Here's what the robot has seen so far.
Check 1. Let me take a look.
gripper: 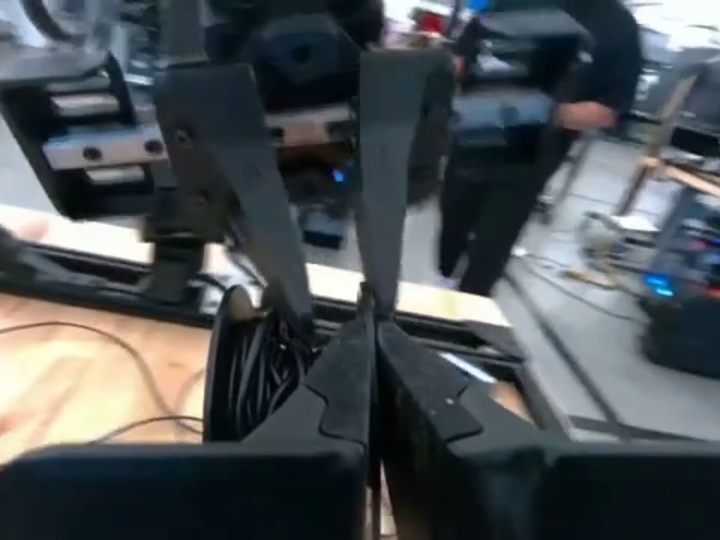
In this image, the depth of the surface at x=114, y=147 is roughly 15.8 centimeters.
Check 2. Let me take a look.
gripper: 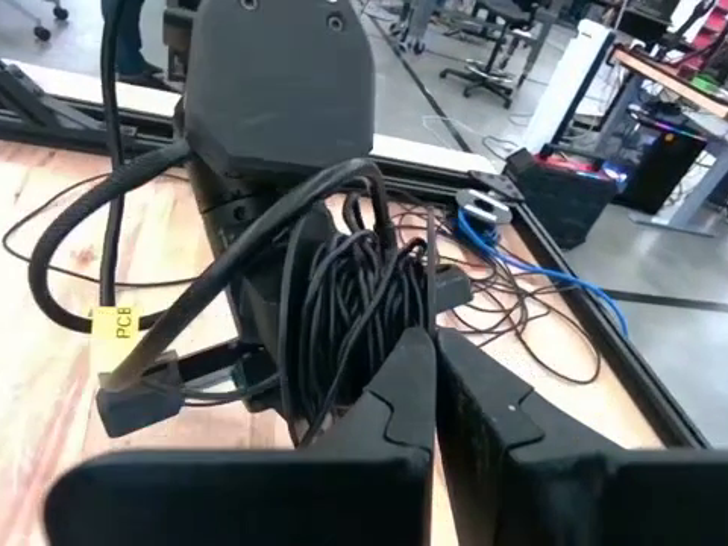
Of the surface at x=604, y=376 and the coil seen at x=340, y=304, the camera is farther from the surface at x=604, y=376.
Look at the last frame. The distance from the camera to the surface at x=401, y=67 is 410.5 centimeters.
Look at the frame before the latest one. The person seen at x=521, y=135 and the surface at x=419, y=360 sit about 13.6 centimeters from each other.
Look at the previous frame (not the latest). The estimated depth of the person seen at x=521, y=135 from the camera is 19.1 centimeters.
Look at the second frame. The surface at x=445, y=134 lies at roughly 312.7 centimeters from the camera.
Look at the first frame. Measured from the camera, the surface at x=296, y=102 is 16.2 centimeters away.
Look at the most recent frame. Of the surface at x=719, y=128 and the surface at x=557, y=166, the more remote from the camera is the surface at x=719, y=128.
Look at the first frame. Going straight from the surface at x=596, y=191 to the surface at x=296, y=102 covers 488.3 centimeters.
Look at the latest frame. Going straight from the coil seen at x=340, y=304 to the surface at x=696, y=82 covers 350.2 centimeters.
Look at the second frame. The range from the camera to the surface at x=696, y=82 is 278.3 centimeters.
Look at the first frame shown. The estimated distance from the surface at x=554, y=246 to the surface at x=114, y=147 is 371.5 centimeters.
